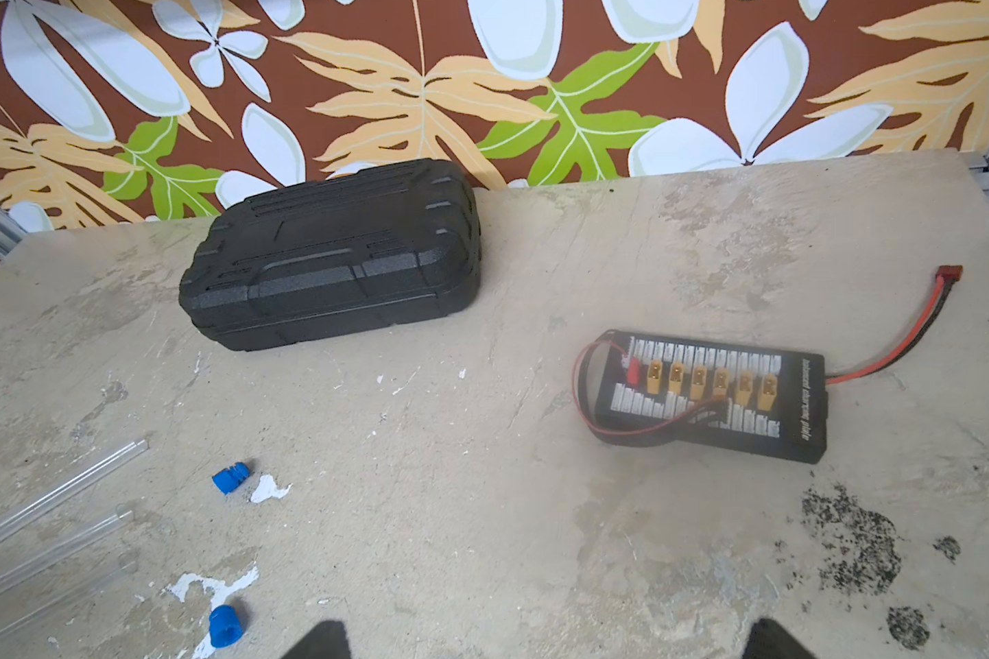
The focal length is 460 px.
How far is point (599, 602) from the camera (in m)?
0.262
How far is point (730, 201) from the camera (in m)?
0.419
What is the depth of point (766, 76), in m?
0.401
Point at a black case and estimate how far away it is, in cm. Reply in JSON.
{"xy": [356, 253], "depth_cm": 36.4}
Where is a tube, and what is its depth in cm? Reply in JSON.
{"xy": [132, 450], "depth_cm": 38.6}
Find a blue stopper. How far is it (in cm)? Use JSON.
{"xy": [223, 621], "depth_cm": 28.2}
